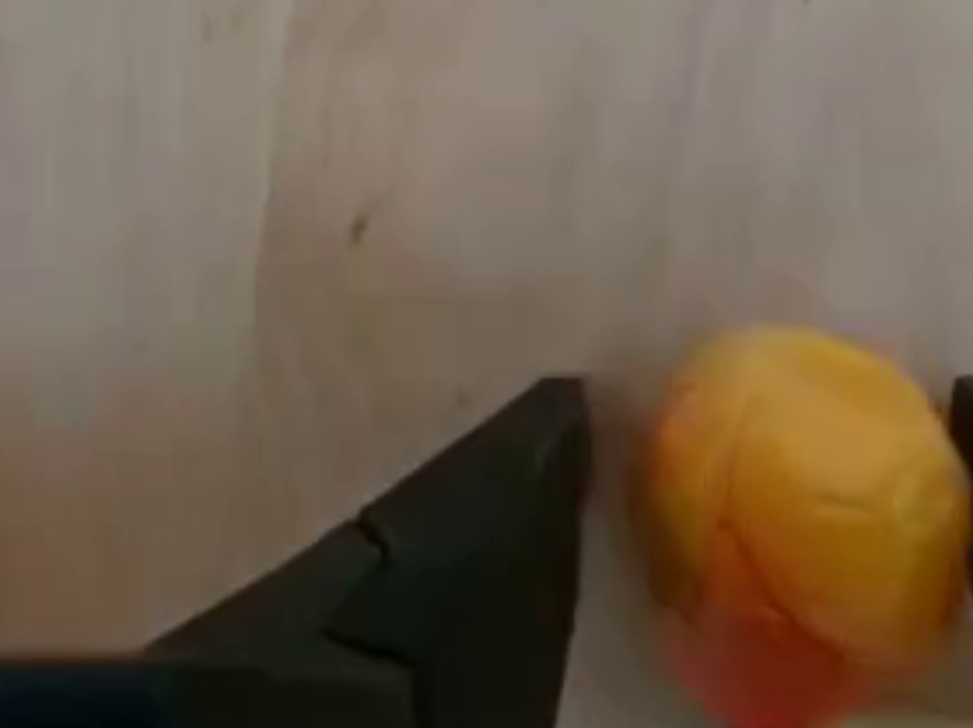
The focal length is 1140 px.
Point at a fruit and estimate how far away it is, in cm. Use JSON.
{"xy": [806, 509], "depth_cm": 8.3}
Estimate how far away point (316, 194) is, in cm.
10.8
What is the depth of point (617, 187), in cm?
10.9
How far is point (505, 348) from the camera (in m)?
0.108
